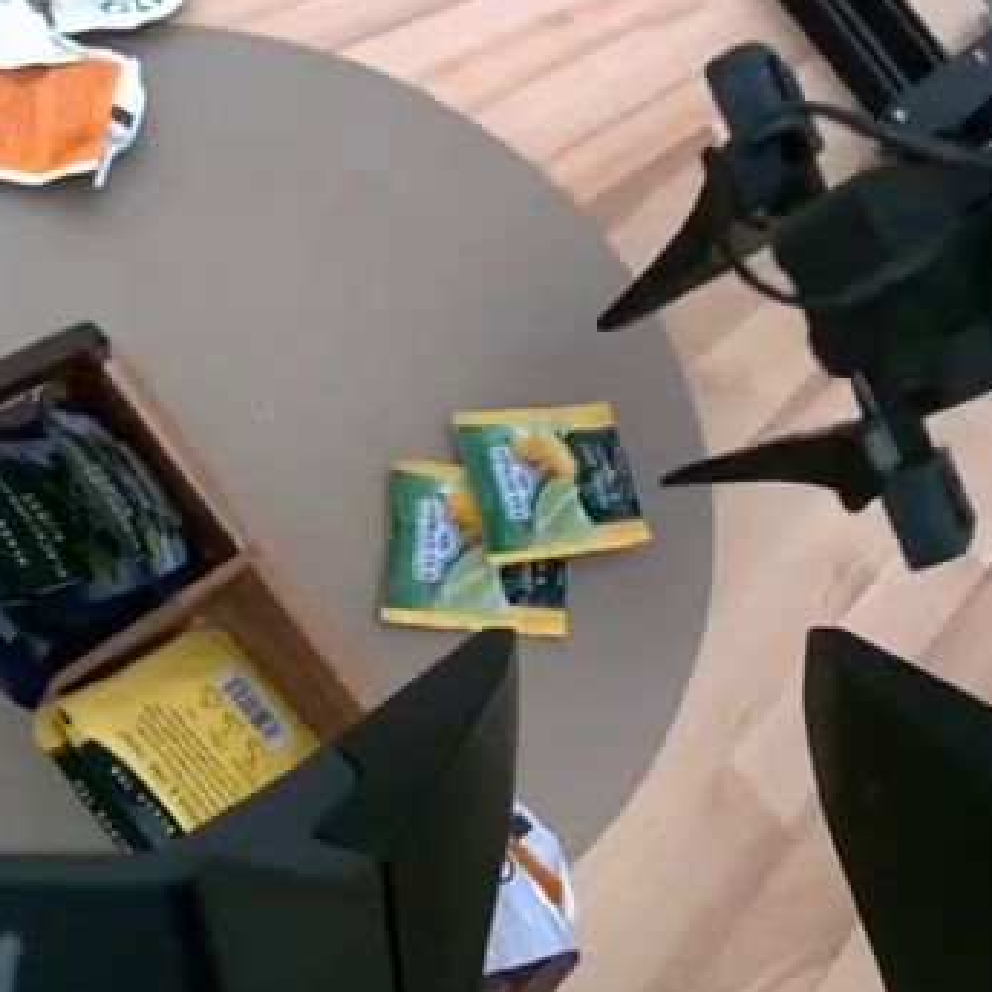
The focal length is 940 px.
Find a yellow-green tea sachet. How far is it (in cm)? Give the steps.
Position in the image: (537, 451)
Edge pixels: (541, 409), (564, 557)
Size in the image = √((564 − 541)² + (557 − 409)²) = 150 px
Actual size ≈ 6.6 cm
Depth = focal length × actual size ÷ size in the image = 940 × 6.6 ÷ 150 = 41.4 cm
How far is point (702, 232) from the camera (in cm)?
33.2
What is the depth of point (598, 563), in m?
0.395
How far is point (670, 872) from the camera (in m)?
0.371
